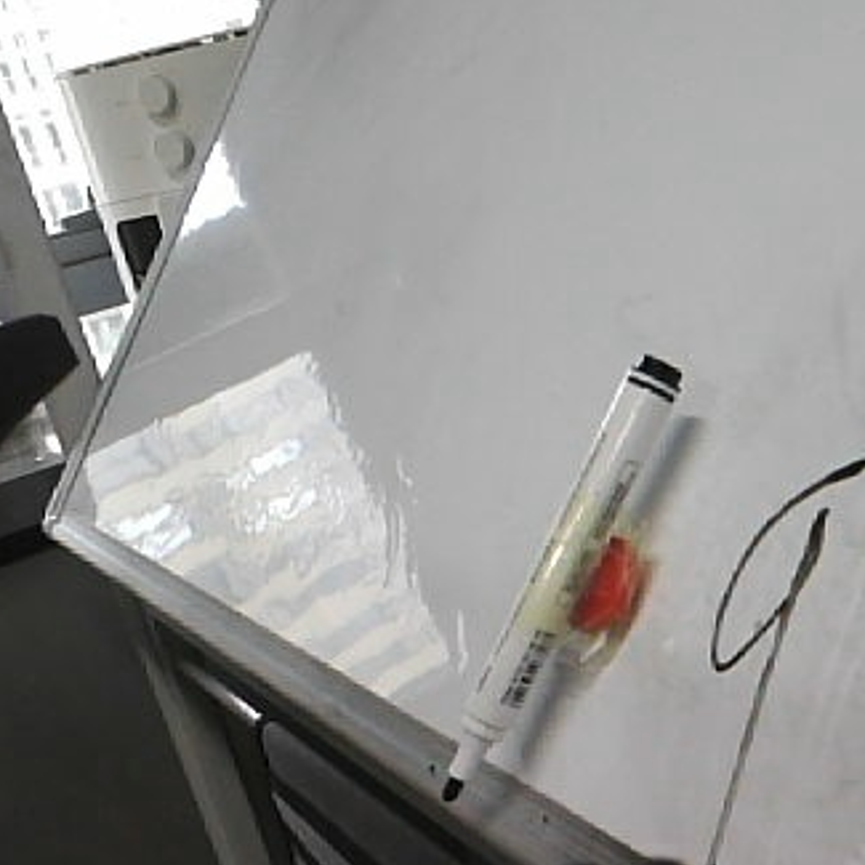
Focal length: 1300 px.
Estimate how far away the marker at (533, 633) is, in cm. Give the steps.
Actual size ≈ 13.7 cm
Opposite edges: (453, 800), (666, 362)
Size in pixels = sqrt((666 - 453)^2 + (800 - 362)^2) = 487 px
Distance from the camera = focal length * actual size / size in pixels = 1300 * 13.7 / 487 = 36.6 cm
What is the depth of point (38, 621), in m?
1.142
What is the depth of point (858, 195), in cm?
35.1
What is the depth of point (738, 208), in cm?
39.1
